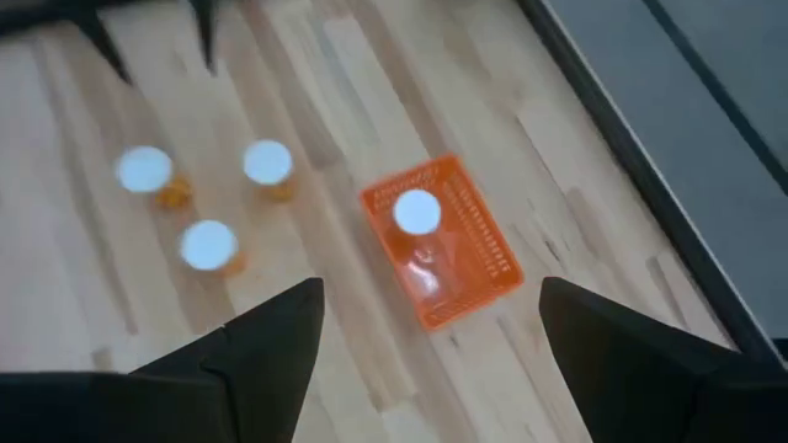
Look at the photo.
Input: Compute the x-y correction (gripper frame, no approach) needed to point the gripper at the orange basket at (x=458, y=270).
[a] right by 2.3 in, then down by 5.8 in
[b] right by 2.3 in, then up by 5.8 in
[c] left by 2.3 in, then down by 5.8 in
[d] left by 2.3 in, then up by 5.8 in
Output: a
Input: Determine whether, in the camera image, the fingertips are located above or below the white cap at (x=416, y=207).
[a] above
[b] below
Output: b
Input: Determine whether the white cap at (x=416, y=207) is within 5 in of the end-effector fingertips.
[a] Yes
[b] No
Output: b
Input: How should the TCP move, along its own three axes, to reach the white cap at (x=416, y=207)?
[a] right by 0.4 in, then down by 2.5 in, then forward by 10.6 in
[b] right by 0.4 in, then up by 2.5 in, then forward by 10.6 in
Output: a
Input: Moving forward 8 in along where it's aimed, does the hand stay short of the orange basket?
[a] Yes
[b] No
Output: a
